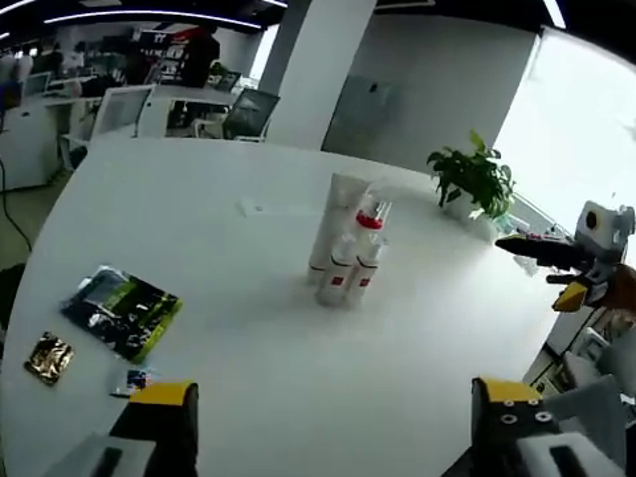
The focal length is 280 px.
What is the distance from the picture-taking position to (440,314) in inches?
18.96

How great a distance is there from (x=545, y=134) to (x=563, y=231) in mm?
872

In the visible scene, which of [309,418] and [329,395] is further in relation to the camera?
[329,395]

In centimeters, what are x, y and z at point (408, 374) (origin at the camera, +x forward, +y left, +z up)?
(34.2, -12.5, -18.9)

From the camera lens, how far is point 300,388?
28.8cm

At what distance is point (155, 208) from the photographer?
50.7 cm

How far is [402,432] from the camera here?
262 millimetres

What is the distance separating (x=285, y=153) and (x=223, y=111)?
2682mm

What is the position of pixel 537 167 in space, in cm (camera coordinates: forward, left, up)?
(184.4, -190.7, 66.6)

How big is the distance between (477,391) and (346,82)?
418.7 cm

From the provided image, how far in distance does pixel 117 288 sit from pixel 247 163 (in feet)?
2.076

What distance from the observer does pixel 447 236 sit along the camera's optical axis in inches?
33.59

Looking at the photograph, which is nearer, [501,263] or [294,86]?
[501,263]

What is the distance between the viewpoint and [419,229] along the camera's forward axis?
81.6 cm

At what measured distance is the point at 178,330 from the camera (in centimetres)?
30.3

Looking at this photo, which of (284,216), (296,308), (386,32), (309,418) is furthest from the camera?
(386,32)

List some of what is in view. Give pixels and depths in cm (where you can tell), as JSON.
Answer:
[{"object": "round white counter", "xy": [224, 335], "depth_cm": 32.1}, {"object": "small gold packet", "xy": [49, 358]}, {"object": "tiny dark packet", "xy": [135, 382], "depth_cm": 22.5}]

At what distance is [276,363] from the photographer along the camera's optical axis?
0.310 meters
